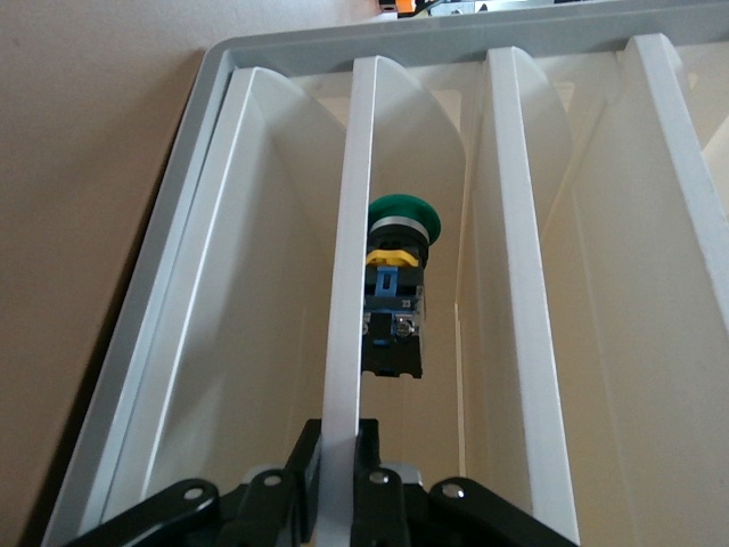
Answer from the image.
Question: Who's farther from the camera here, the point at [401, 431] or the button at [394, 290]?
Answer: The point at [401, 431]

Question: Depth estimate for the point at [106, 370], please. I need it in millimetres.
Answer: 156 millimetres

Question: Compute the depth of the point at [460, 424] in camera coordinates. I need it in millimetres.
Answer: 394 millimetres

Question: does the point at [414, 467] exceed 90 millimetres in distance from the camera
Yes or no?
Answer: Yes

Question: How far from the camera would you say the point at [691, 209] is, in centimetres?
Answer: 16.0 centimetres

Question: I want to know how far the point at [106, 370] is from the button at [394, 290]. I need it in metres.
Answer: 0.108 metres

